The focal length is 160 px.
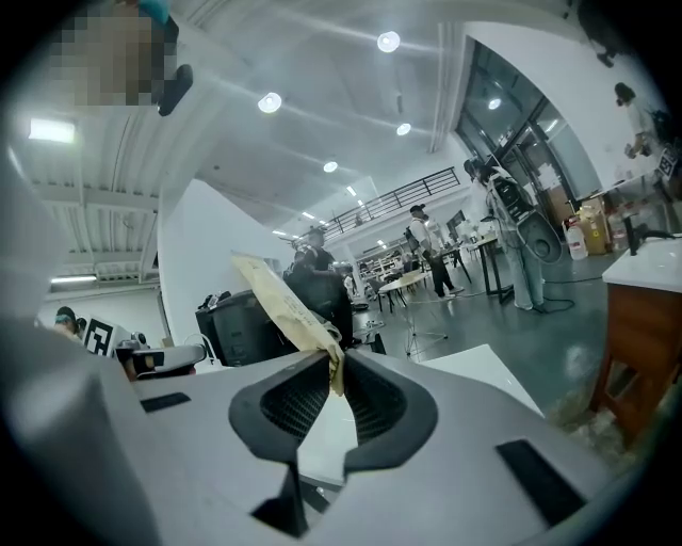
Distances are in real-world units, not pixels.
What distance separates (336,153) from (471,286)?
5931mm

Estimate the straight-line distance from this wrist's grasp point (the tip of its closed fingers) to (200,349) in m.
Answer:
0.210

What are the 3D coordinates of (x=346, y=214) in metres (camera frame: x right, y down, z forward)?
(0.292, -2.498, 6.922)

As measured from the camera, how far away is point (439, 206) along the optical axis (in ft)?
18.180

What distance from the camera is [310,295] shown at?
68.34 inches

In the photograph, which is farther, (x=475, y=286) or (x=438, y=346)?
(x=475, y=286)

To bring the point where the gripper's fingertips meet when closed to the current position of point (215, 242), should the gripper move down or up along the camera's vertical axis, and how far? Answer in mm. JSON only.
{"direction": "up", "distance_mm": 579}

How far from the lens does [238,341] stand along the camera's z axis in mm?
1278

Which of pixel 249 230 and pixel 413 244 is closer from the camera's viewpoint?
pixel 413 244

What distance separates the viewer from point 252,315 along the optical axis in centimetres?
137.9

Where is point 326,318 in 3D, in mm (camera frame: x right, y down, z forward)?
(-146, 506, 1679)

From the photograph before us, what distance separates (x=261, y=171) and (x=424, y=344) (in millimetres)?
6712

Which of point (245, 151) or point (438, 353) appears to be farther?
point (245, 151)

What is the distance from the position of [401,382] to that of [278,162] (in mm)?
6574

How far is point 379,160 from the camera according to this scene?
5814 mm

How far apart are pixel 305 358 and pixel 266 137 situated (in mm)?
6153

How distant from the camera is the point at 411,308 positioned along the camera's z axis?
2.733 meters

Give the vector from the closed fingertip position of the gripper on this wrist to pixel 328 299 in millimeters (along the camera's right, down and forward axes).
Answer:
(-119, 252, 1621)

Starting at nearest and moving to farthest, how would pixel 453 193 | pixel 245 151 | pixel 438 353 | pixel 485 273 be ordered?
pixel 438 353
pixel 485 273
pixel 245 151
pixel 453 193

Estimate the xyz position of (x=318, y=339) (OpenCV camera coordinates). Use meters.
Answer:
(-0.015, 0.046, 0.101)

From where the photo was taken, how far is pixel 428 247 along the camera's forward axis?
228.1cm

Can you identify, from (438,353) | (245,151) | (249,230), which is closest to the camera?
(438,353)

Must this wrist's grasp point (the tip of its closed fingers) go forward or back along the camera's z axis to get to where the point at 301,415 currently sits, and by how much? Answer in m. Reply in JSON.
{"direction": "back", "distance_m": 0.039}

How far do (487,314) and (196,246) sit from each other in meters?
4.132

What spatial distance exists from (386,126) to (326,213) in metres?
4.354

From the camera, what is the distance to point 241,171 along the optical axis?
15.176ft

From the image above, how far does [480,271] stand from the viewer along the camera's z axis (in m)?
3.114
